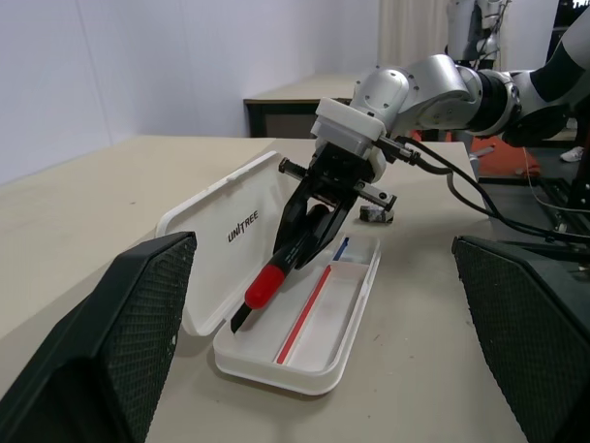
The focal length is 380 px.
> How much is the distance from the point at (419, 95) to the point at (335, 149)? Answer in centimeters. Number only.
9.5
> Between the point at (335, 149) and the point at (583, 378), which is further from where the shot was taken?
point at (335, 149)
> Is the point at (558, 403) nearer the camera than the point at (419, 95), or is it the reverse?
point at (558, 403)
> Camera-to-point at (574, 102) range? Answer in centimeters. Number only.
36.8
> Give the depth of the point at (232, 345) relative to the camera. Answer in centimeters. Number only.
25.6
